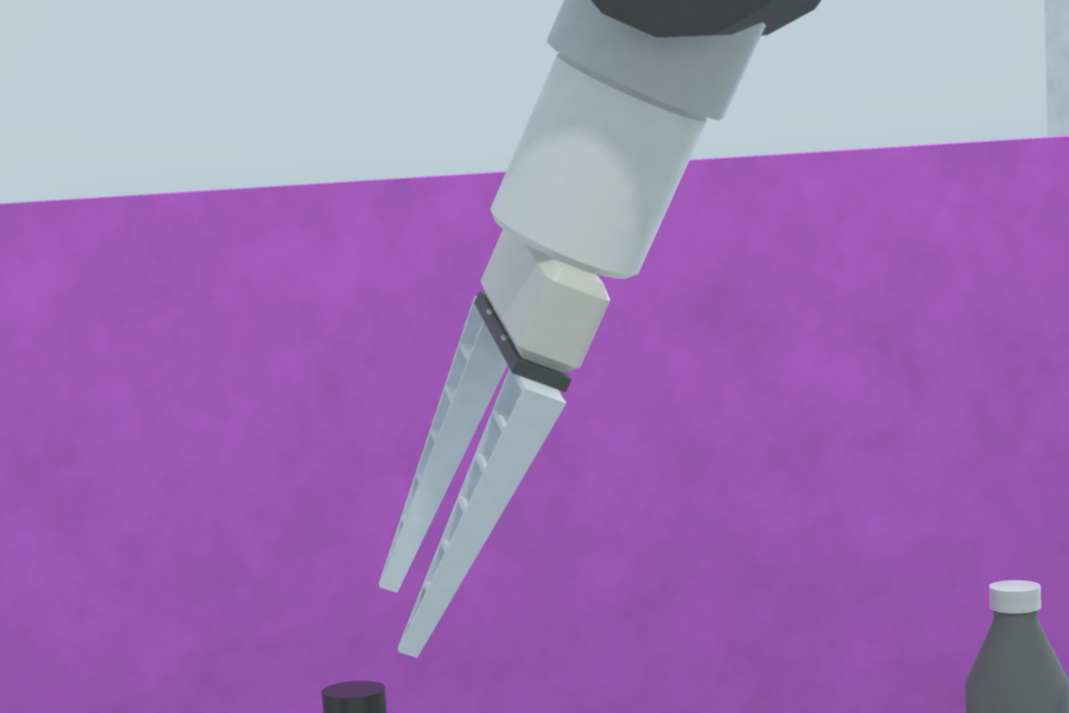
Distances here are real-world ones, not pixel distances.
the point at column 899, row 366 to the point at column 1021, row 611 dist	0.33m
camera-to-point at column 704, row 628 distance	1.62m
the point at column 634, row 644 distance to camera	1.61m
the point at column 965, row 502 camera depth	1.67m
